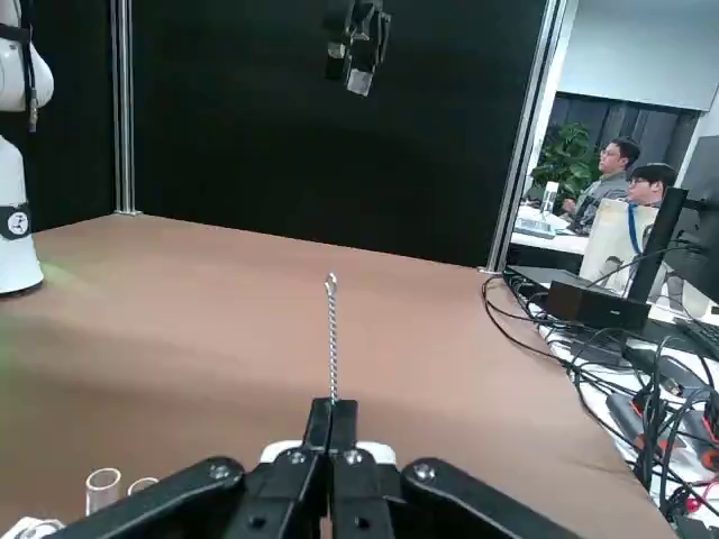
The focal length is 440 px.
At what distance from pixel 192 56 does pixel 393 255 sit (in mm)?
789

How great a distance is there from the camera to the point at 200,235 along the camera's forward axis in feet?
3.99

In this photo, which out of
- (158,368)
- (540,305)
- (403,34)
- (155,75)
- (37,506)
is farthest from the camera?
(155,75)

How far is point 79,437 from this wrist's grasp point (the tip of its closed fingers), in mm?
413

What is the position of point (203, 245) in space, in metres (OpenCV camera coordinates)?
(-0.412, -0.068, 1.139)

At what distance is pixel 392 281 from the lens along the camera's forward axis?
3.534 ft

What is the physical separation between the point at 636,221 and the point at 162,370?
1.29m

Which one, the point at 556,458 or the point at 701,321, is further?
the point at 701,321

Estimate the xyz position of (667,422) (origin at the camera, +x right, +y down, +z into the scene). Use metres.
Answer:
(0.382, 0.189, 0.538)

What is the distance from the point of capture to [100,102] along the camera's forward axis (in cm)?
117.3

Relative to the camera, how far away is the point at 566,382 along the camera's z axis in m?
0.71

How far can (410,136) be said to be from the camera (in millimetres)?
1189

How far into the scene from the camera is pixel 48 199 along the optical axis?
1065mm

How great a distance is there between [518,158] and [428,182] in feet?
0.81

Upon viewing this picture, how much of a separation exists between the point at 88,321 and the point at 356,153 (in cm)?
80.1

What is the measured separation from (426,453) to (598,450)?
0.762 ft

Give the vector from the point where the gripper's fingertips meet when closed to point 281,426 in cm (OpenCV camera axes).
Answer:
(-8.3, 12.5, 34.6)

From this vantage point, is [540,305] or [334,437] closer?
[334,437]

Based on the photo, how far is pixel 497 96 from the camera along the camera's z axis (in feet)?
3.72

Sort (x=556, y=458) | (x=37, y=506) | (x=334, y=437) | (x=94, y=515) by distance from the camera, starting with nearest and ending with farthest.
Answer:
(x=94, y=515) → (x=334, y=437) → (x=37, y=506) → (x=556, y=458)

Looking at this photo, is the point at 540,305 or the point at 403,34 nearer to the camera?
the point at 540,305

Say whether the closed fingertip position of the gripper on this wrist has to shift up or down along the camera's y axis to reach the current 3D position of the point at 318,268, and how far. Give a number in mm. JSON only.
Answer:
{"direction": "up", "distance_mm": 61}

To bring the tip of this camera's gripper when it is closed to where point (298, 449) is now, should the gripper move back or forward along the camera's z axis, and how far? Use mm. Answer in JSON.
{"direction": "back", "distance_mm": 42}

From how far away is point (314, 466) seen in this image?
10.7 cm

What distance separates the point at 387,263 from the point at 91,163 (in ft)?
2.82

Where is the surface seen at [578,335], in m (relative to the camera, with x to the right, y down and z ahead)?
(0.443, 0.131, 0.884)

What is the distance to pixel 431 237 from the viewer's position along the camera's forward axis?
4.163ft
